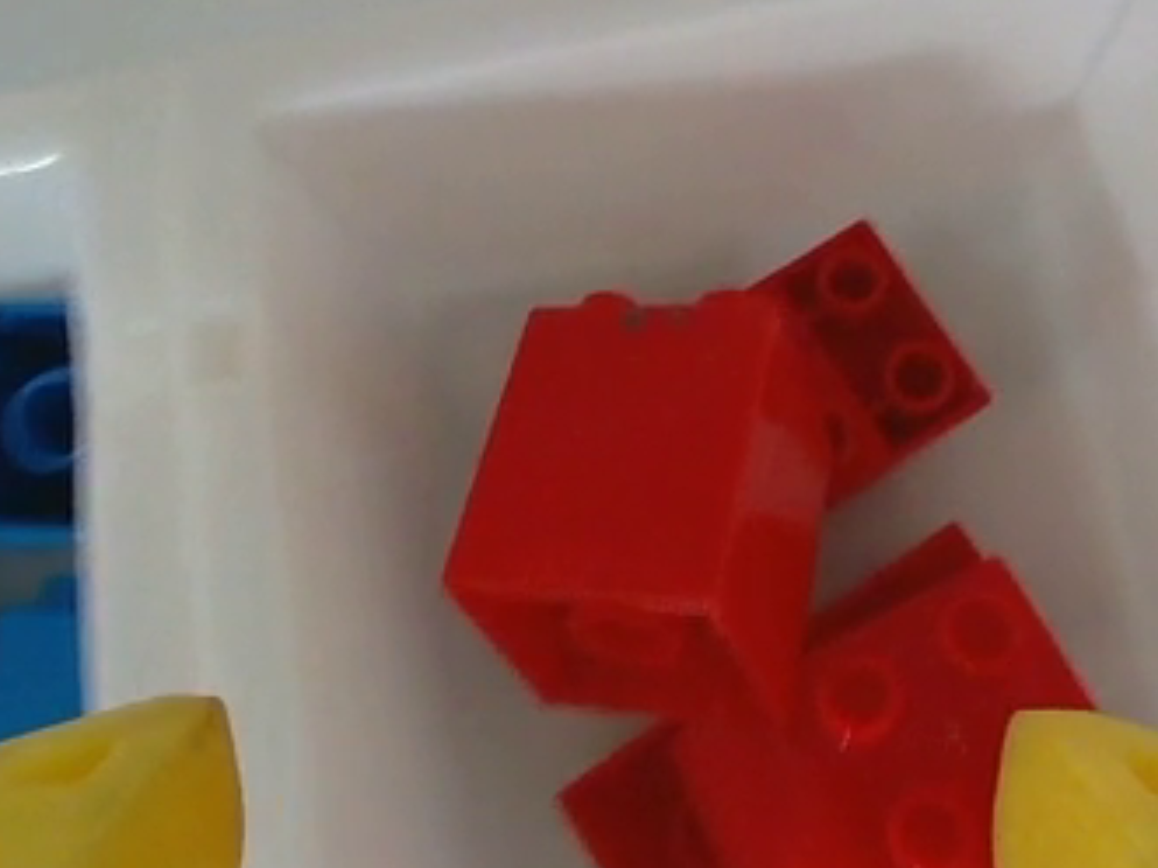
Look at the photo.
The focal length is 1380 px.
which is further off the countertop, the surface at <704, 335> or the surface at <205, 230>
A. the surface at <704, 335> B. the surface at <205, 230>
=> B
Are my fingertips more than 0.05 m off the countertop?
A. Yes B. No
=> A
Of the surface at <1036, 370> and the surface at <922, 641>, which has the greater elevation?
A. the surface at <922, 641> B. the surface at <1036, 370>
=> A
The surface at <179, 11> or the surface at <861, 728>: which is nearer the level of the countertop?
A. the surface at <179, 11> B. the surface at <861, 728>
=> A
